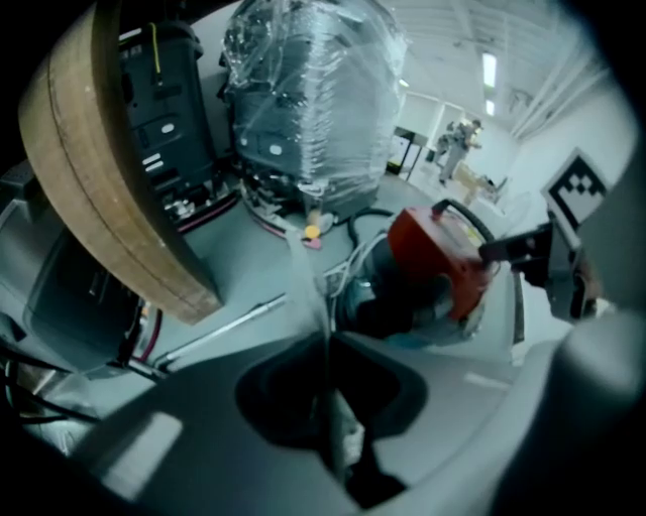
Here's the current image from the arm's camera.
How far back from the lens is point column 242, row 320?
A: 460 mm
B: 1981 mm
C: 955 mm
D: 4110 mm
A
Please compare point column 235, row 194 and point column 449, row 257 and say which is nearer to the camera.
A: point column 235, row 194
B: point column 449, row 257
B
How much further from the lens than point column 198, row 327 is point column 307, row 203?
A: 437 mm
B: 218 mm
B
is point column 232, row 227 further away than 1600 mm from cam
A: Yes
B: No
B
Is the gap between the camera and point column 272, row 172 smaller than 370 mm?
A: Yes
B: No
B
